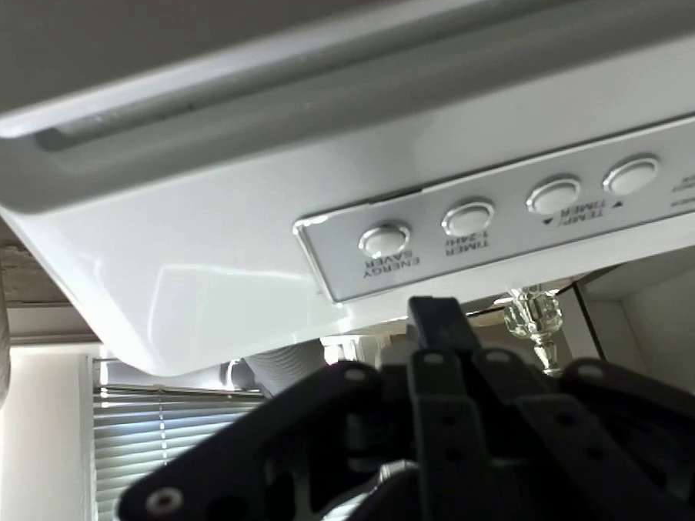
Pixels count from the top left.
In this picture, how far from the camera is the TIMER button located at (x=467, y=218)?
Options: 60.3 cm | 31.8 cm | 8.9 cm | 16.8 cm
16.8 cm
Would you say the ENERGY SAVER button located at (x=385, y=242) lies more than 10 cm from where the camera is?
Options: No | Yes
Yes
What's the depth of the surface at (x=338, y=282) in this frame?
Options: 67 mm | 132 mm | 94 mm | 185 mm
185 mm
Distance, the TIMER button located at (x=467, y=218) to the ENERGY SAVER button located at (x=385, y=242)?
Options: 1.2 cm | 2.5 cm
2.5 cm
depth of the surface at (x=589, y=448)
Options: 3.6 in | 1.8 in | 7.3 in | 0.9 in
3.6 in
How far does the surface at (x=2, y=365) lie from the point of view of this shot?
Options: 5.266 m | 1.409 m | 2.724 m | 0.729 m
0.729 m
